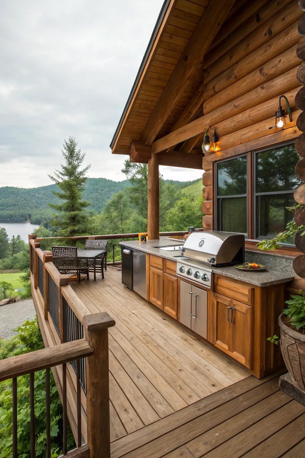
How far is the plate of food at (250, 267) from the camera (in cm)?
262.9
